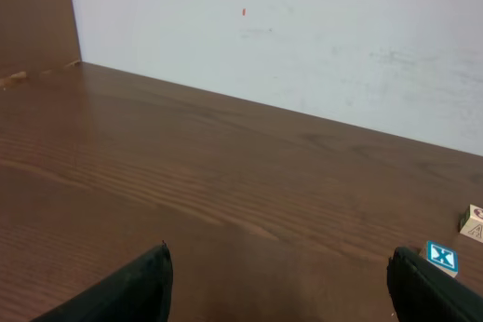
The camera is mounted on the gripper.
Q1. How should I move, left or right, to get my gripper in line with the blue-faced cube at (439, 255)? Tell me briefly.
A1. Right, that's it.

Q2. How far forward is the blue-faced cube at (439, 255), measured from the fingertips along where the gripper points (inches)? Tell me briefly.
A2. Roughly 6 inches ahead of the tips.

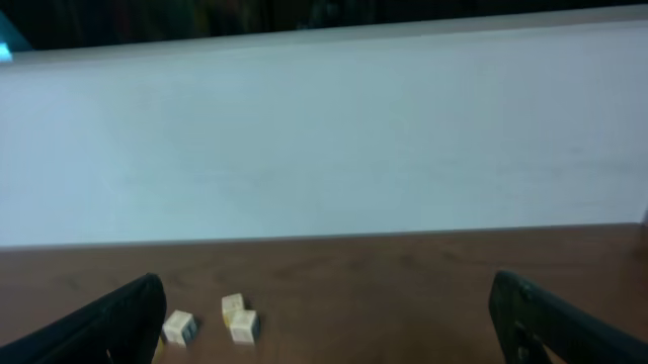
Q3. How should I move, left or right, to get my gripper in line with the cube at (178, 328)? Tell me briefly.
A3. Left, that's it.

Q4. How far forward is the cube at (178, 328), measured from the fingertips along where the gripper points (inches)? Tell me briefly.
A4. Roughly 10 inches ahead of the tips.

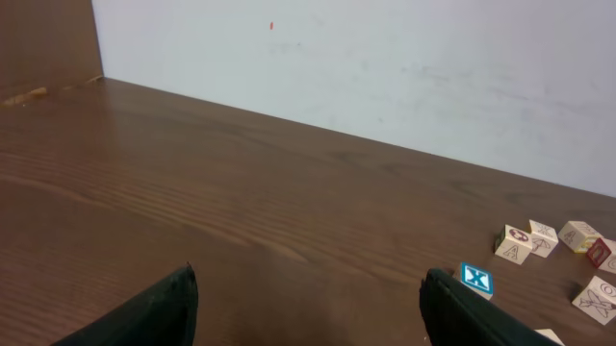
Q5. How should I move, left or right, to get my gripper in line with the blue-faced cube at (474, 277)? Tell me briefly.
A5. Right, that's it.

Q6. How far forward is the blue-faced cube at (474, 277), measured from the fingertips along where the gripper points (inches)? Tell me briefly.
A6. Roughly 6 inches ahead of the tips.

